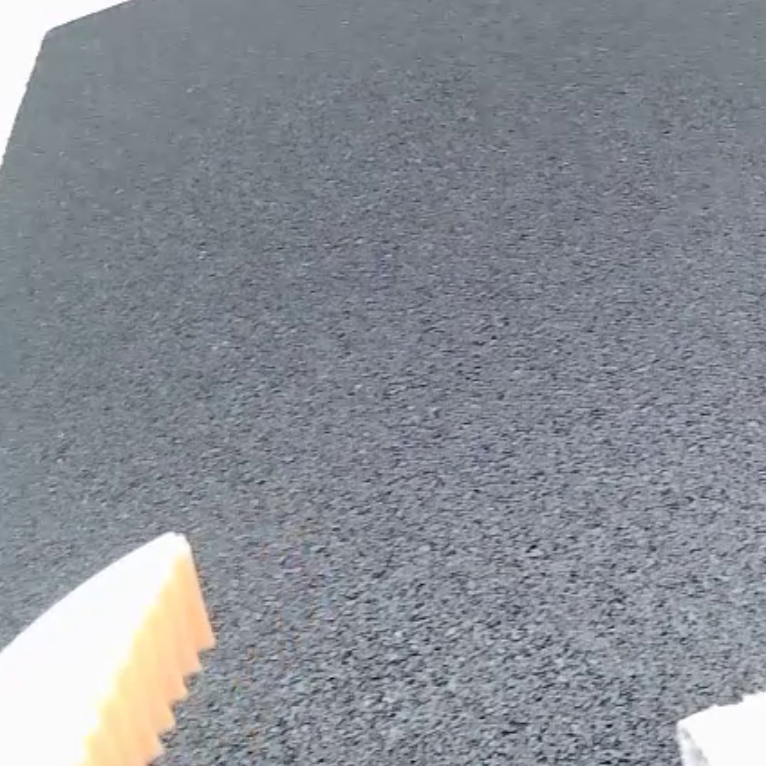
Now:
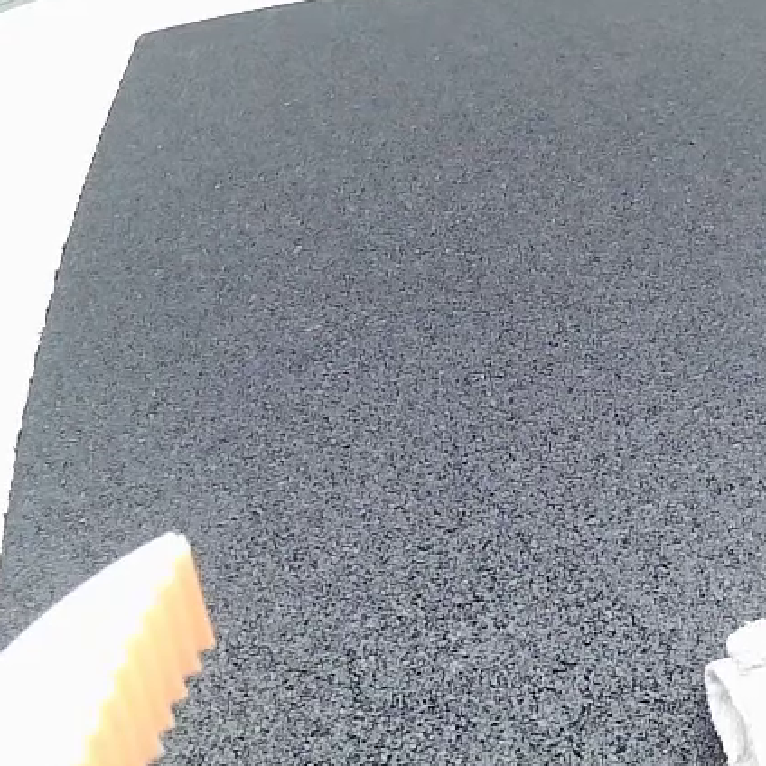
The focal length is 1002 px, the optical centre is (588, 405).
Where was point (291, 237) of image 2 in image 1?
[194, 241]
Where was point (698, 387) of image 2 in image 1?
[645, 381]
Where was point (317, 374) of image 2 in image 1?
[223, 401]
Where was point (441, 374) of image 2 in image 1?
[358, 389]
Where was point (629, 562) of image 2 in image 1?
[579, 599]
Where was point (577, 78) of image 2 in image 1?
[498, 31]
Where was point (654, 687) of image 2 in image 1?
[616, 745]
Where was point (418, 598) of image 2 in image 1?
[345, 660]
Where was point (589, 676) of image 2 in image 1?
[543, 736]
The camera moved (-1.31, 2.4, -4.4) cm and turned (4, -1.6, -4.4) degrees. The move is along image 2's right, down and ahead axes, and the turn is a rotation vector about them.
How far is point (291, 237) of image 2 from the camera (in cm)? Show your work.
Same point in image 1: (194, 241)
Lens distortion: too large to triangulate
Estimated depth ≈ 44.1 cm
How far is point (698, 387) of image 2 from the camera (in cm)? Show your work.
Same point in image 1: (645, 381)
Lens distortion: small
Corrected for the turn = (645, 381) rotated by (-4, 1.6, 4.4) degrees = (672, 456)
Disparity in y = 456 − 387 = 69 px
Pixels from centre = 456 − 405 = 51 px
Depth = (focal length × move down − pixels from centre × move ahead) / disparity = (1002 × 2.4 − 51 × (-4.4)) / 69 = (2404.8 − (-224.4)) / 69 = 2629.2 / 69 = 38.1 cm
